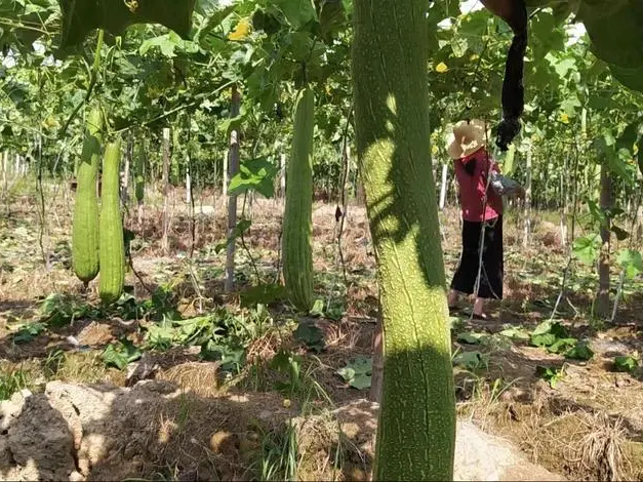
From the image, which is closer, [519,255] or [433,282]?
[433,282]

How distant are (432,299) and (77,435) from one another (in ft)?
5.52

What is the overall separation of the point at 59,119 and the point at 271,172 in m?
7.71

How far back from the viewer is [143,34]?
396 cm

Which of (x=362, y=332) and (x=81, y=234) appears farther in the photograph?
(x=362, y=332)

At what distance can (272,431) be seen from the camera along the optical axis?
7.02 ft

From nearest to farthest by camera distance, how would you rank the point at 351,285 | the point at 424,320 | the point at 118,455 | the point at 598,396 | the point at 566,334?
1. the point at 424,320
2. the point at 118,455
3. the point at 598,396
4. the point at 566,334
5. the point at 351,285

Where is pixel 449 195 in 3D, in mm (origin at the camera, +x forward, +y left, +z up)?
(18512, -3855, 1372)

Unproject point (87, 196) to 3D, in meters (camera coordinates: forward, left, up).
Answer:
(2.65, 1.00, 0.19)

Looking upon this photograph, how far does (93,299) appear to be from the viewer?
5439 millimetres

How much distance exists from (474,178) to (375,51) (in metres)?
4.23

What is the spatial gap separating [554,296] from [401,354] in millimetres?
6239

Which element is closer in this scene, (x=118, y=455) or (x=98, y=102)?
(x=118, y=455)

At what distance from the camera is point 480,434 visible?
181 centimetres

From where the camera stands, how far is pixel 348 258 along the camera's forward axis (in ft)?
27.1

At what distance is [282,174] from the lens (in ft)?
44.8

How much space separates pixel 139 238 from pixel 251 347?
642 cm

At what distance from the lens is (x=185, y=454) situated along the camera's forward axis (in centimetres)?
203

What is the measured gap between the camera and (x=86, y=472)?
1.99m

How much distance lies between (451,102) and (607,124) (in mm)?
2263

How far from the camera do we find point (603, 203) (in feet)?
16.5

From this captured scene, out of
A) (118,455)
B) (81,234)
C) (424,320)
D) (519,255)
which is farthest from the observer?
(519,255)

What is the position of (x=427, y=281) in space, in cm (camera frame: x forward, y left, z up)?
(80, -14, -5)
